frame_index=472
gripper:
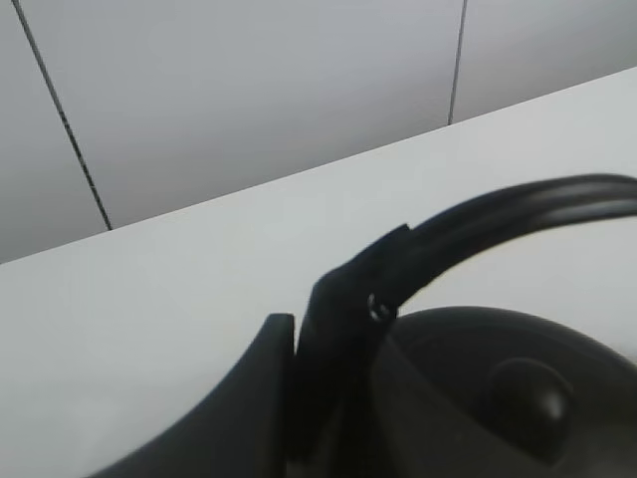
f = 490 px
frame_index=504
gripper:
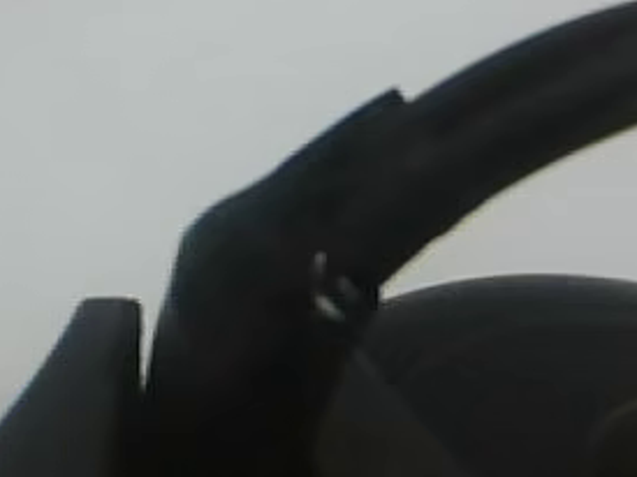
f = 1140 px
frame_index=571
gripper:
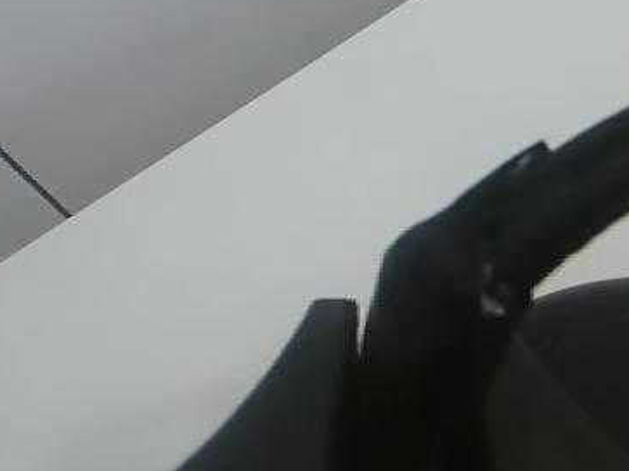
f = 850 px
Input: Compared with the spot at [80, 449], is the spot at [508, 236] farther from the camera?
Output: no
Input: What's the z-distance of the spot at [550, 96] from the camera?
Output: I'd say 32.9cm.
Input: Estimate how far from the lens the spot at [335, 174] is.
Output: The spot at [335, 174] sits about 36.1cm away.
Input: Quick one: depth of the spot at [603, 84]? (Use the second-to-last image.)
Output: 7.9cm or so.
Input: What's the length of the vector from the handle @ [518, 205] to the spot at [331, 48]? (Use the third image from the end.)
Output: I get 43.8cm.
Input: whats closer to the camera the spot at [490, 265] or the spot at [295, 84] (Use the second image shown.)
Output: Closer: the spot at [490, 265]
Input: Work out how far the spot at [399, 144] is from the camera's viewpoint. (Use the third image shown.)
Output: 35.3cm, roughly.
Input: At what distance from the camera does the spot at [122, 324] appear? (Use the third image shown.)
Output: 36.5cm or so.
